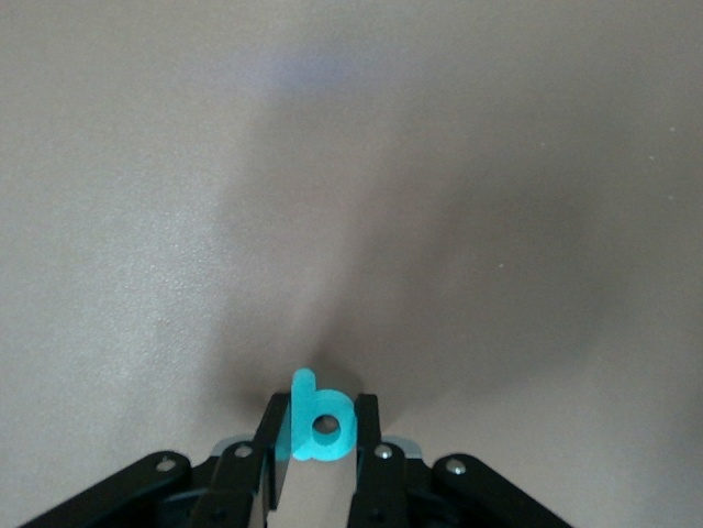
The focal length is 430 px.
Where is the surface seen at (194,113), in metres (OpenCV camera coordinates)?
(-0.055, -0.053, 0.147)

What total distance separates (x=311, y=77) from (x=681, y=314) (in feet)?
0.56

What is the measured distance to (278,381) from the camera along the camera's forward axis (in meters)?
0.16

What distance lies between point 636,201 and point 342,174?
11.4 centimetres

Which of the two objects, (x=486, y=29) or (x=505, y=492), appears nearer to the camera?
(x=505, y=492)

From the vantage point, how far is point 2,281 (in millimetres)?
148

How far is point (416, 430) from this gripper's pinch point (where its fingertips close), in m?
0.04

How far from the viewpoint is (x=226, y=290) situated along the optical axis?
155 mm

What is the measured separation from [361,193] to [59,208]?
0.11 meters

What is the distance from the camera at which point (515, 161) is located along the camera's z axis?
0.16 m

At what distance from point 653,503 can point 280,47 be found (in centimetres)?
23.5

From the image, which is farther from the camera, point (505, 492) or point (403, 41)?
point (403, 41)

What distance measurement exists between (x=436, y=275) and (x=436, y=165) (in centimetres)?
4.1

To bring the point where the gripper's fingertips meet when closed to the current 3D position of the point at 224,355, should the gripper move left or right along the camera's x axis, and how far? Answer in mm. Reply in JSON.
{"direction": "left", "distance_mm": 37}

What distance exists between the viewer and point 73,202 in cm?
14.7

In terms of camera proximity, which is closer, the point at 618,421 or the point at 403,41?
the point at 403,41

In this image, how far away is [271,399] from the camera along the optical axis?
5.95 inches

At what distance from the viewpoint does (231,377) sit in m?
0.16

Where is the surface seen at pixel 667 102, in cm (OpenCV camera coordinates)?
(11.9, -6.2, 15.9)

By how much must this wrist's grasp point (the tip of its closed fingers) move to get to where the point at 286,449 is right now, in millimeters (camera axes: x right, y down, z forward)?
(-13, 3, -18)

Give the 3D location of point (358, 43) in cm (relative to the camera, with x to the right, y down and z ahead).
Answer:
(0.2, -7.8, 14.9)

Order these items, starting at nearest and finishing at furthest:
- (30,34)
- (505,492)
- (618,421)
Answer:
(505,492)
(30,34)
(618,421)

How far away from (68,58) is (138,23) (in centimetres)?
2.6

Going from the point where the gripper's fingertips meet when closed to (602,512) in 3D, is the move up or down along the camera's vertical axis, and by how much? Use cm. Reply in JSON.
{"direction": "down", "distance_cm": 4.4}

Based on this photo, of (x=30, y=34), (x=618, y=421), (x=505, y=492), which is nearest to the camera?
(x=505, y=492)

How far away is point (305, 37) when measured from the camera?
14.7cm

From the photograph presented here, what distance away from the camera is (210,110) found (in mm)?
147
